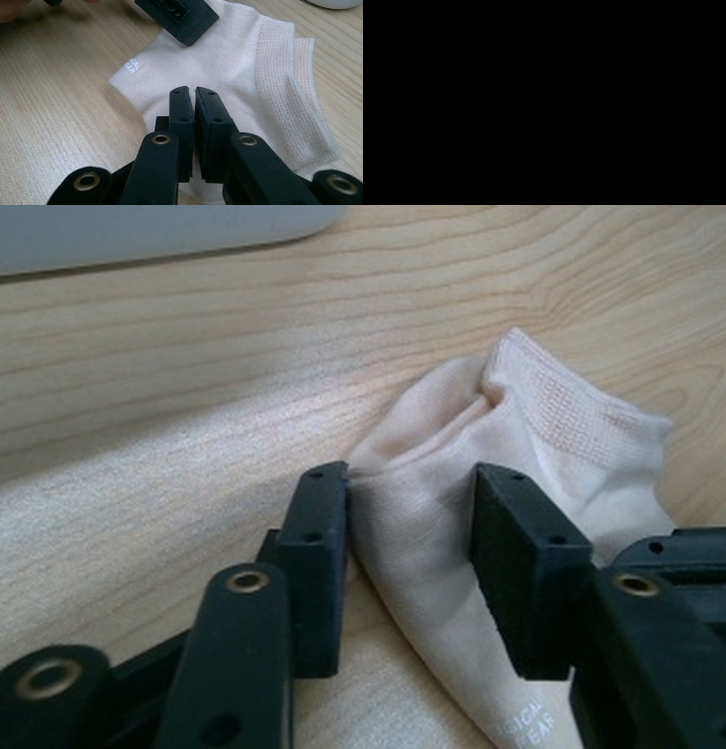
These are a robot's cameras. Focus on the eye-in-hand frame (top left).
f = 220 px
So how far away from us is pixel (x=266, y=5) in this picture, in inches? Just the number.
6.3
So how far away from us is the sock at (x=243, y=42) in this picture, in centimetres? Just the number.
10.3
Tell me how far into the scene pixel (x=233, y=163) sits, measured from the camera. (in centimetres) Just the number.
6.5
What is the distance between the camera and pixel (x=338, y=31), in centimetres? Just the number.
15.0
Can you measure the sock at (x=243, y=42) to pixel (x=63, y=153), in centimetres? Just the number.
10.5
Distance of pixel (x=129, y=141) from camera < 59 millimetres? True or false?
false
